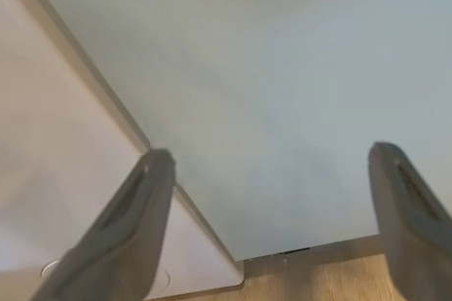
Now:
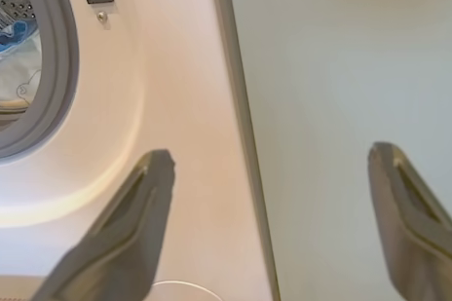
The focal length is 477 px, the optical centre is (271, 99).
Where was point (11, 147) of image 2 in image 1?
out of view
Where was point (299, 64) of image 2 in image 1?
out of view
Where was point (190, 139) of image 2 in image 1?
out of view
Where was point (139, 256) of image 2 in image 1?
on the gripper
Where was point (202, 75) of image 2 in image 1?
out of view
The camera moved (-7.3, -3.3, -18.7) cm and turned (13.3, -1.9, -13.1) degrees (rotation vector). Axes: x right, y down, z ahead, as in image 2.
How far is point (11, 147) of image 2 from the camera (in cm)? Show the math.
Match in image 1: out of view, so can't triangulate
Depth by eye ≈ 48.6 cm
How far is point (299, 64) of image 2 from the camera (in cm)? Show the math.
Match in image 1: out of view, so can't triangulate
Depth by eye ≈ 37.5 cm
